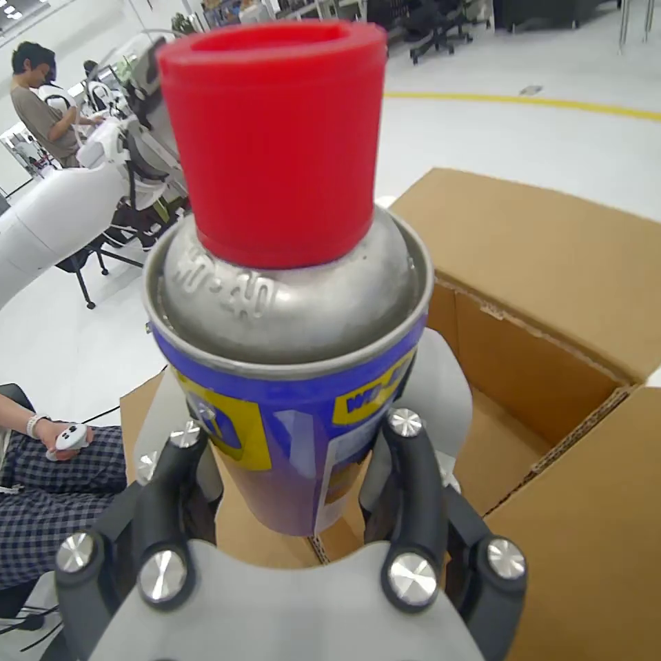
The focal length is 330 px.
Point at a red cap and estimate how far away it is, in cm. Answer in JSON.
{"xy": [274, 109], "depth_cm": 4.3}
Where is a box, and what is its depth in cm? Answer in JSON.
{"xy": [624, 489], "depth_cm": 17.0}
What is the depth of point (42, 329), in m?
2.354
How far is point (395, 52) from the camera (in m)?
3.621
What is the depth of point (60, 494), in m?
0.699
